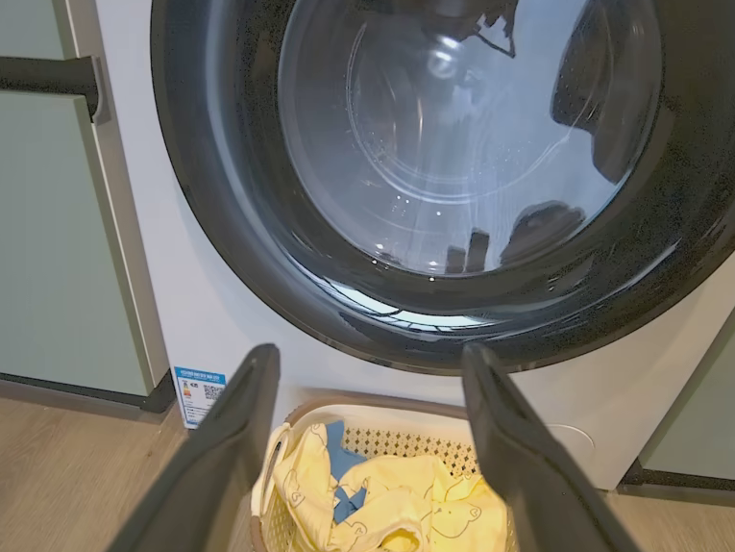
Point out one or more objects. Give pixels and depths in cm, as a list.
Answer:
- washing machine door (471,120): 40.0 cm

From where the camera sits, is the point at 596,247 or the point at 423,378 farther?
the point at 423,378

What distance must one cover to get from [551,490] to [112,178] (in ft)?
1.661

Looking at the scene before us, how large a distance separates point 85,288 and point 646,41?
586mm

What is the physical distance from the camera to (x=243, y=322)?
535mm

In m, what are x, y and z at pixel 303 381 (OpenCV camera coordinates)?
(-0.078, 0.129, 0.573)

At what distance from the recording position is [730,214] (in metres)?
0.350

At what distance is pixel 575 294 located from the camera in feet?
1.371

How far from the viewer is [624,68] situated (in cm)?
34.8

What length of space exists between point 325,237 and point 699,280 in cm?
32.0

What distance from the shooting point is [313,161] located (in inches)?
16.84

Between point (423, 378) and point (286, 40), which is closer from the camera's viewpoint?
point (286, 40)

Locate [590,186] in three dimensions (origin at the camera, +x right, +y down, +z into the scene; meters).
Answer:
(0.185, -0.074, 0.394)

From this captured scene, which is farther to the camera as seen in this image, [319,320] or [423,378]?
[423,378]

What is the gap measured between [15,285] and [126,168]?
22.6cm

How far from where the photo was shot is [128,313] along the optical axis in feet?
1.813

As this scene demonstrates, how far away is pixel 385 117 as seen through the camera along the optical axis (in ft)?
1.342

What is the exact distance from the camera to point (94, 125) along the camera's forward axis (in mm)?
440
